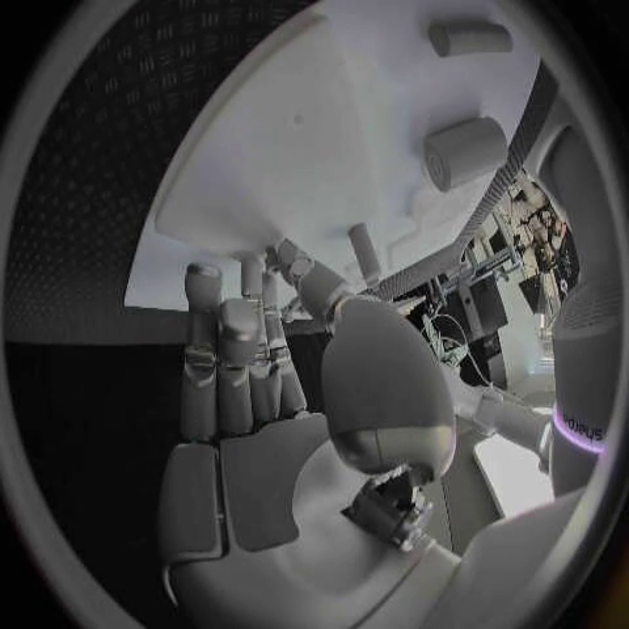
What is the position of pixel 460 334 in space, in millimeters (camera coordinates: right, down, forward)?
(1060, 123, 963)

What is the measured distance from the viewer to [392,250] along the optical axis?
0.234 meters

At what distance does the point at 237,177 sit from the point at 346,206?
7.4 cm

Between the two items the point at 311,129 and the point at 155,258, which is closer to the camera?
the point at 311,129

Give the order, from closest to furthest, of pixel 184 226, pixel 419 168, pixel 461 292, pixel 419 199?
pixel 184 226 → pixel 419 168 → pixel 419 199 → pixel 461 292

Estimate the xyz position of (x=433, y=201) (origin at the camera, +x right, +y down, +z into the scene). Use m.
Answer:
(0.134, -0.098, 0.149)

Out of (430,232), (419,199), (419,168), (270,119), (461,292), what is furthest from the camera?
(461,292)

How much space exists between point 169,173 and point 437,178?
0.533ft

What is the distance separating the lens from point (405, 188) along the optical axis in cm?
12.4

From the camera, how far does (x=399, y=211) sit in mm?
154

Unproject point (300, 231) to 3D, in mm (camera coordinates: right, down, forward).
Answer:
(-7, -47, 121)

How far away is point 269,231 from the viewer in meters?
0.109

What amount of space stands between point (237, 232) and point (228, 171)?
3.8cm

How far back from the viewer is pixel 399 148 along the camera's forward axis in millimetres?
88

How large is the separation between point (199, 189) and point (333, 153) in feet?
0.216

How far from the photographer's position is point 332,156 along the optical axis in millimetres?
75

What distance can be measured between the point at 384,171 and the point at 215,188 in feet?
0.361

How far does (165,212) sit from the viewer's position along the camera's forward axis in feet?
0.212

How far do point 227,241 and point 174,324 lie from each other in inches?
6.73

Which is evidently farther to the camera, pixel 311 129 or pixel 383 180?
pixel 383 180

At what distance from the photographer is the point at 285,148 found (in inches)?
2.52

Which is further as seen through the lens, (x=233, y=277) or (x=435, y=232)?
(x=435, y=232)

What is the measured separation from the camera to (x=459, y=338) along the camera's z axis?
0.973 metres
